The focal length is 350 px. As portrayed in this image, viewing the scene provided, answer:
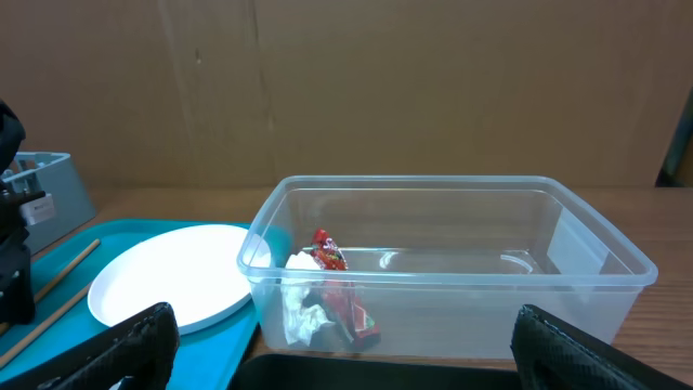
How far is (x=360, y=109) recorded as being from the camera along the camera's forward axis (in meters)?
0.57

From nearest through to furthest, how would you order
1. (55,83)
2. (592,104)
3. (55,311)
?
(55,311)
(592,104)
(55,83)

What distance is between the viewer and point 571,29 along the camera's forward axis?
49.6cm

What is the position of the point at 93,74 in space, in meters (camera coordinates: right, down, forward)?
(-0.413, -0.198, 0.575)

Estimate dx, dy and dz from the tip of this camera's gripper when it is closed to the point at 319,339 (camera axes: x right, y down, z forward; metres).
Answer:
(-0.020, 0.090, 0.204)

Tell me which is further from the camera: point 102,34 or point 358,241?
point 102,34

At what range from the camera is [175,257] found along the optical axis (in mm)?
431

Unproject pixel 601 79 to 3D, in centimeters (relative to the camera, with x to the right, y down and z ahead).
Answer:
(38.7, -17.1, 52.1)

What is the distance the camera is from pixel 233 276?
0.40 m

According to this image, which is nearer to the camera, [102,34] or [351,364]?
[351,364]

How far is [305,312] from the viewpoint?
0.28 m

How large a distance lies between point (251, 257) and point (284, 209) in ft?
0.36

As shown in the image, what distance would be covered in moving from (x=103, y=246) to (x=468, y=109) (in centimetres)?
56.7

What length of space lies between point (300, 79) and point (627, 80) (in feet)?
1.62

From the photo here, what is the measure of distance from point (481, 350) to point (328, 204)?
0.729ft

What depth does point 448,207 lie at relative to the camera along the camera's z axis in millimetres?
415

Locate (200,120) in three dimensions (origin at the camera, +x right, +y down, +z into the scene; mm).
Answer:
(-243, -124, 597)

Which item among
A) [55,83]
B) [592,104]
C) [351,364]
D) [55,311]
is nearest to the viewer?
[351,364]

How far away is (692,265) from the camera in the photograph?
1.293ft

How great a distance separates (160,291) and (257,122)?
0.32m

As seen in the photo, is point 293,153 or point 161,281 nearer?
point 161,281

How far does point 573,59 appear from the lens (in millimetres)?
512

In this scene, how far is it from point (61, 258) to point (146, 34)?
34.9cm

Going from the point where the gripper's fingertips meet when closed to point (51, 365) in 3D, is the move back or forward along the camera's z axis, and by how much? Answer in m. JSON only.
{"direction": "back", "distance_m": 0.033}

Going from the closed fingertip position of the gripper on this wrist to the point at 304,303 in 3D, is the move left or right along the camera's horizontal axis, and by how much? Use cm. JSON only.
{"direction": "left", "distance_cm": 3.0}

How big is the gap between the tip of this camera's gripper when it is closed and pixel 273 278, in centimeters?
18.1

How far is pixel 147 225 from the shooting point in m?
0.50
